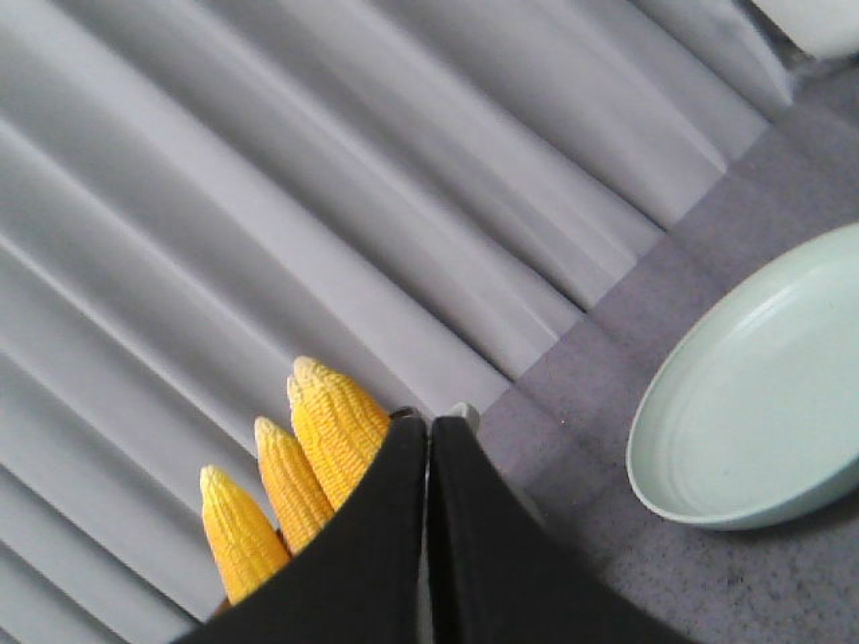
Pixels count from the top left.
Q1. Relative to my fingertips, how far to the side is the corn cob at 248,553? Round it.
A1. 13 centimetres left

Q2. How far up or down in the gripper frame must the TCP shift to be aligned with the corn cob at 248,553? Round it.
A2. 27 centimetres down

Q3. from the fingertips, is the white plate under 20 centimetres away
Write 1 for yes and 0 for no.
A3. 0

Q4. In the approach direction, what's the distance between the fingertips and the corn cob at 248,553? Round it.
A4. 28 centimetres

